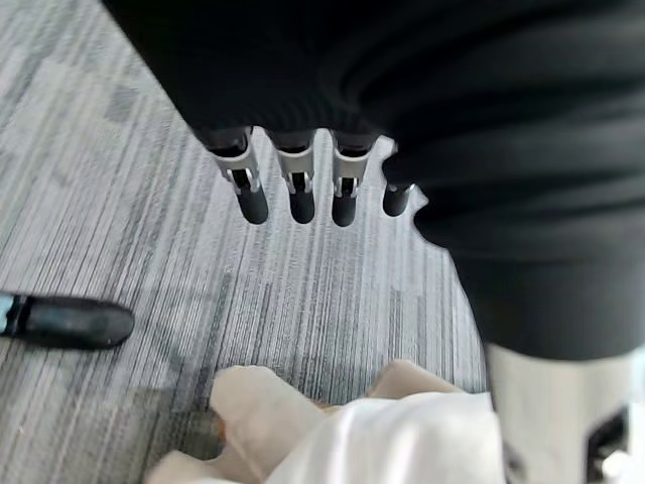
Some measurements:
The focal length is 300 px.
So how far is the surface at (x=572, y=322) from the surface at (x=631, y=381)? Use inches. A rough figure will do. Return JSON.
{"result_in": 1}
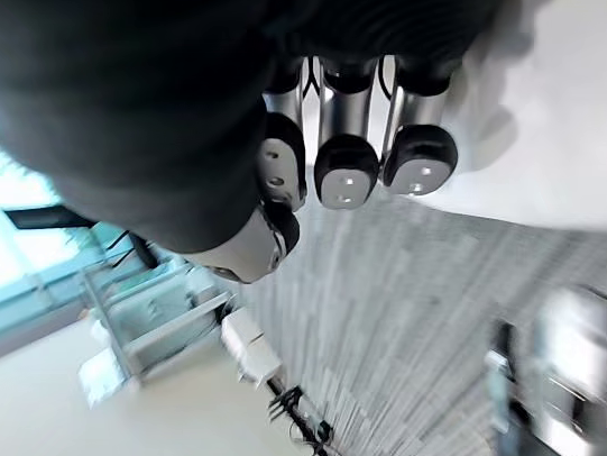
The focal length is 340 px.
So how far is the surface at (x=85, y=195) from the surface at (x=586, y=252)? Use inches. A rough figure will do. Return JSON.
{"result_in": 32}
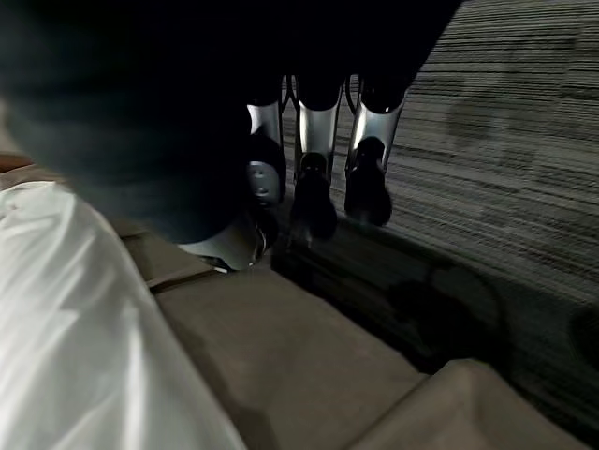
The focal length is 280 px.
So how far is the surface at (x=500, y=69) from the surface at (x=494, y=118)? Use inches. A rough figure will do. Return JSON.
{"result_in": 3}
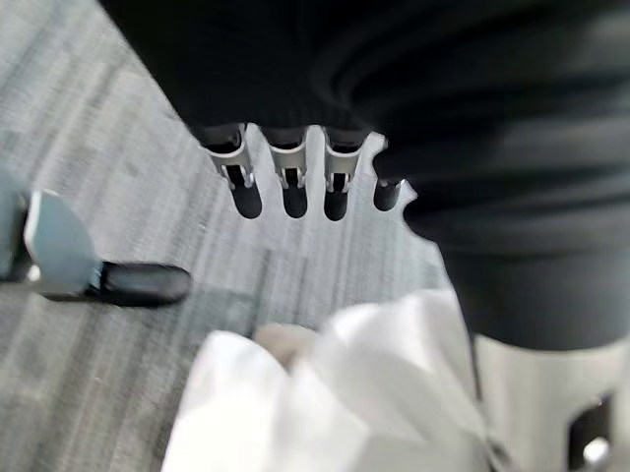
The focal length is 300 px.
So how far is the surface at (x=106, y=440) from the surface at (x=563, y=413)? Use inches. A rough figure will do. Return JSON.
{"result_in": 26}
